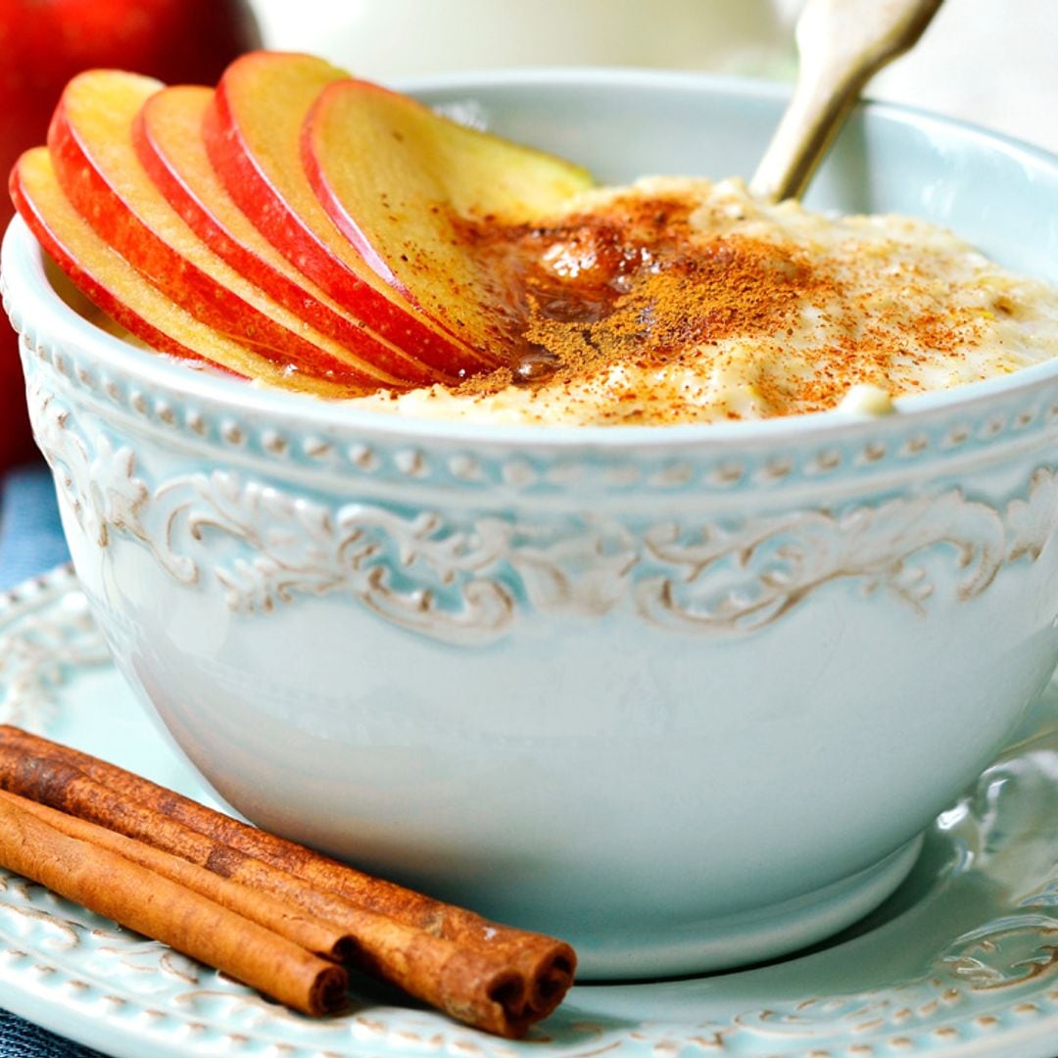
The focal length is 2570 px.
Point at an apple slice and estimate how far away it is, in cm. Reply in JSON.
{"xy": [168, 238], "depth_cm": 36.2}
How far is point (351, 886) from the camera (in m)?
0.330
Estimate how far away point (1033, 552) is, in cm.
32.2
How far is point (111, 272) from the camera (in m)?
0.360
